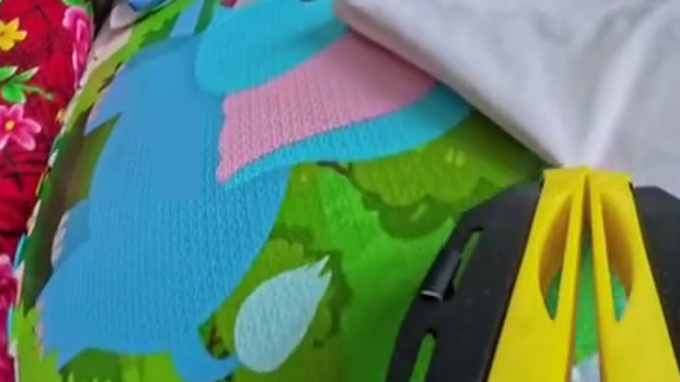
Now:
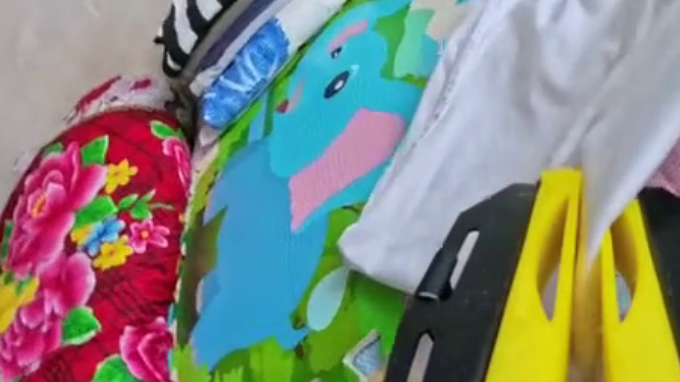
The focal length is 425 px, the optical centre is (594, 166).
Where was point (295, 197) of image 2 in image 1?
[230, 127]
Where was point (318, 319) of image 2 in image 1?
[257, 350]
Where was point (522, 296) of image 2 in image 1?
moved
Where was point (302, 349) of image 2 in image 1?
out of view
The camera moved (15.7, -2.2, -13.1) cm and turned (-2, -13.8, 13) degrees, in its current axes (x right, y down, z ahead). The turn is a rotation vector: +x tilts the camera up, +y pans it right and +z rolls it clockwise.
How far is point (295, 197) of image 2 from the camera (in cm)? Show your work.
In image 1: (230, 127)
Lens distortion: too large to triangulate
Depth by eye: about 45.6 cm
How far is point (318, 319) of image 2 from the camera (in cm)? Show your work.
In image 1: (257, 350)
Lens distortion: too large to triangulate
Depth by eye: about 34.4 cm
